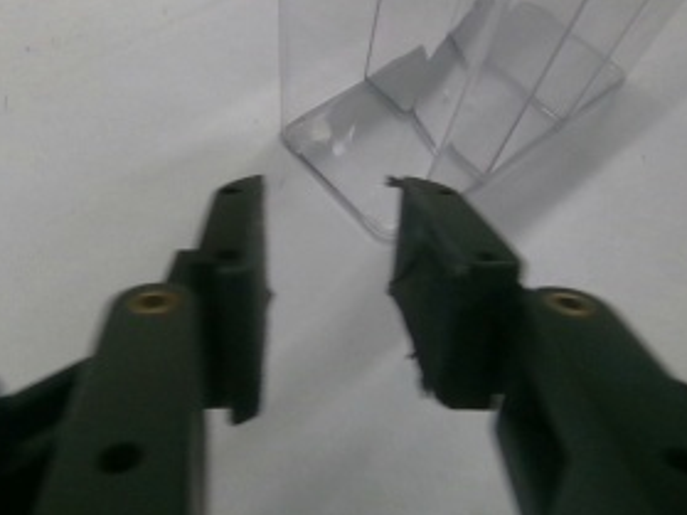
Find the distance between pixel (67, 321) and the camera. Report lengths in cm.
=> I'd say 14.3 cm.
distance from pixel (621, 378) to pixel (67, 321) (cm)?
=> It's about 13.5 cm.
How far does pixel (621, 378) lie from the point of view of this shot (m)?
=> Roughly 0.067 m from the viewpoint.
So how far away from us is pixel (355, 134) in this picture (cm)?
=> Roughly 18.7 cm.
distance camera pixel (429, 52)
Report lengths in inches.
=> Looks like 8.3 in.
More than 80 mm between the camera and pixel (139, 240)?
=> yes
